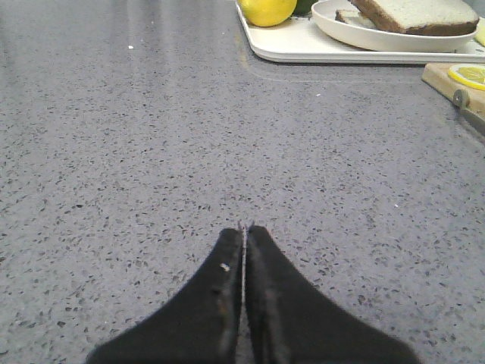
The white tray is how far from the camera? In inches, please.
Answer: Roughly 18.0 inches from the viewpoint.
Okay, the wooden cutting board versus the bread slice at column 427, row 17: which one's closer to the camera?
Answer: The wooden cutting board, it seems.
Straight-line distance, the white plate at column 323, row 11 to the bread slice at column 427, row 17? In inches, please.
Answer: My estimate is 5.7 inches.
